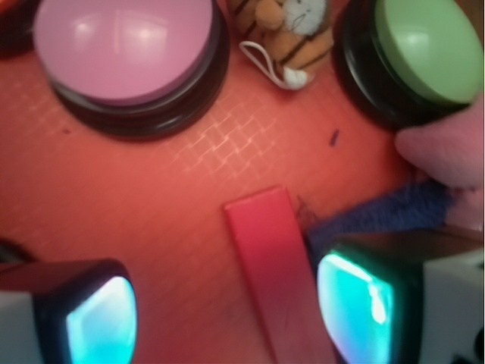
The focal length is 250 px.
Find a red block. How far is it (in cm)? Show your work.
Pixel: (274, 281)
Opposite edges: (252, 292), (312, 273)
Size in pixels = √((312 − 252)² + (292 − 273)²) = 63 px
Physical size ≈ 2.8 cm
Distance = focal length × physical size / size in pixels = 250 × 2.8 / 63 = 11.1 cm
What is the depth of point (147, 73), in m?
0.090
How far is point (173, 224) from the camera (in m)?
0.121
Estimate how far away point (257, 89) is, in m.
0.125
